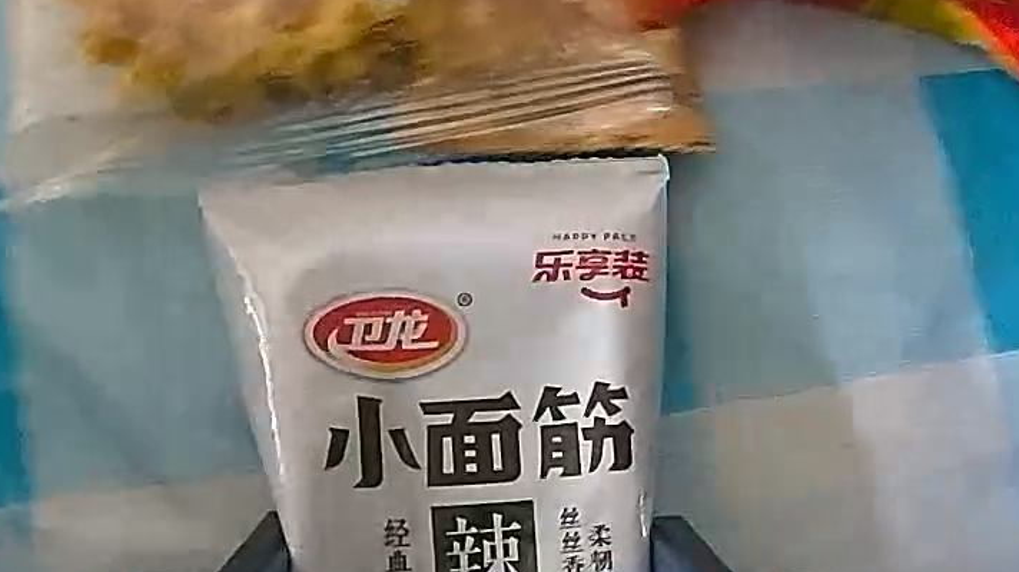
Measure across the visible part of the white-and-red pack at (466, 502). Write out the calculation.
Actual size ≈ 4.7 cm
Opposite edges: (278, 509), (650, 496)
Size in pixels = √((650 - 278)² + (509 - 496)²) = 372 px
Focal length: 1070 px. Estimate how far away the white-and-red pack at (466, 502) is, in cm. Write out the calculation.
Distance from the camera = focal length × actual size / size in pixels = 1070 × 4.7 / 372 = 13.5 cm
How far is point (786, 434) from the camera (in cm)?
16.8
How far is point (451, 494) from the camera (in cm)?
13.2
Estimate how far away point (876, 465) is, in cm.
16.7
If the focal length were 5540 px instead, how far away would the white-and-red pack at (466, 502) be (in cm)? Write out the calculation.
Distance from the camera = focal length × actual size / size in pixels = 5540 × 4.7 / 372 = 70.0 cm
